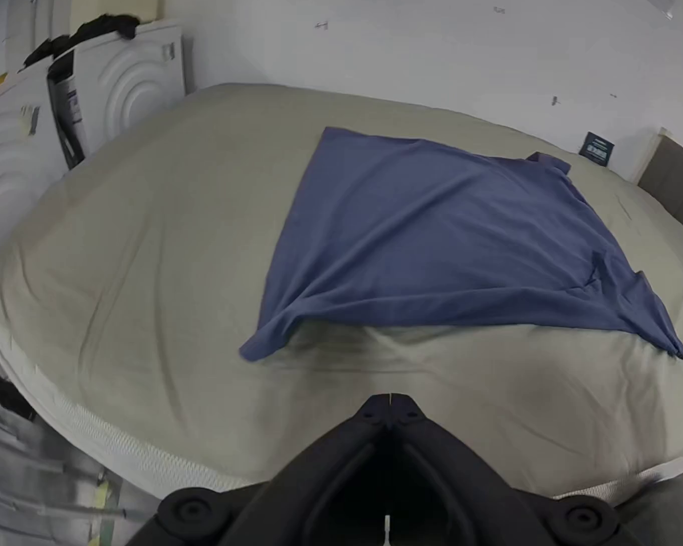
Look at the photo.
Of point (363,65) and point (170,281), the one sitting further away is point (363,65).
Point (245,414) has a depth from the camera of 0.20m.
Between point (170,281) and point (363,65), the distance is 1.06m.
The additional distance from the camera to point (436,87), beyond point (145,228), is 0.56m.
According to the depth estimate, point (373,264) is 0.31m from the camera.
